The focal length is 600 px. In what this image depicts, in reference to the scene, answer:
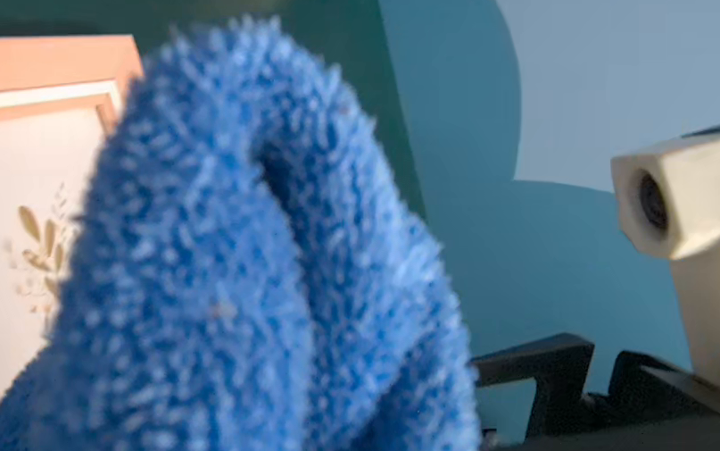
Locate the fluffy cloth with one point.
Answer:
(216, 403)

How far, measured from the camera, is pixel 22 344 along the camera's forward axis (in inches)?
7.33

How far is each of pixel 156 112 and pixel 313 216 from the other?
1.9cm

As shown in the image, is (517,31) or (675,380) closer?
(675,380)

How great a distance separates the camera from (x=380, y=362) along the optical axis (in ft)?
0.22

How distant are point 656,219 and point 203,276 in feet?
0.58

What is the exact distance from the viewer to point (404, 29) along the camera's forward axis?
59.0cm

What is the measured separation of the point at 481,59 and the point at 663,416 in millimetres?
407

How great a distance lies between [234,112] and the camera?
59mm

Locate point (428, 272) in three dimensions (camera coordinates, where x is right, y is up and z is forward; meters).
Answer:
(0.007, -0.005, 0.072)

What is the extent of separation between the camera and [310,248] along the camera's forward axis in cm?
6.4

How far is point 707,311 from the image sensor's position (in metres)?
0.21

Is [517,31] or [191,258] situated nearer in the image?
[191,258]

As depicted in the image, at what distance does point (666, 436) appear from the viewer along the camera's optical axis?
18.5cm

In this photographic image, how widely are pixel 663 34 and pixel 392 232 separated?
54.0 centimetres

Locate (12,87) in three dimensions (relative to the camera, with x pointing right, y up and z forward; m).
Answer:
(-0.122, 0.045, 0.190)

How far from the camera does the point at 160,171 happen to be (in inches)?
2.19
